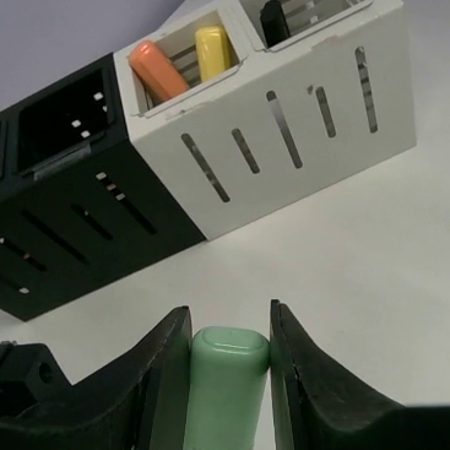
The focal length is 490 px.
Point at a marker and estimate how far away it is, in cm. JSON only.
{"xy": [153, 68], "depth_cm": 35.1}
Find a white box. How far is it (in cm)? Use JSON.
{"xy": [233, 166], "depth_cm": 35.3}
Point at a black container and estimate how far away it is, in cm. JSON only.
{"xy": [47, 201], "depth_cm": 33.6}
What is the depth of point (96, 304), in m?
0.425
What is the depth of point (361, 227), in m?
0.370
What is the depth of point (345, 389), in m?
0.084
